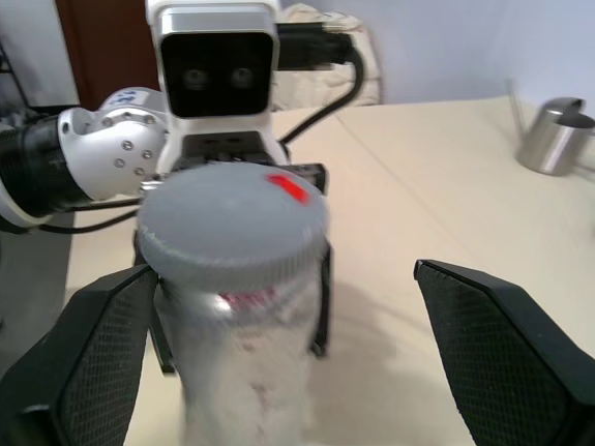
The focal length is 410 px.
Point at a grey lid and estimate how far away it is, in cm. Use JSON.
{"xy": [235, 227], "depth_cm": 10.1}
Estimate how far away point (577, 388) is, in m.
0.057
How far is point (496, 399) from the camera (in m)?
0.071
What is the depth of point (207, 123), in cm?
18.1
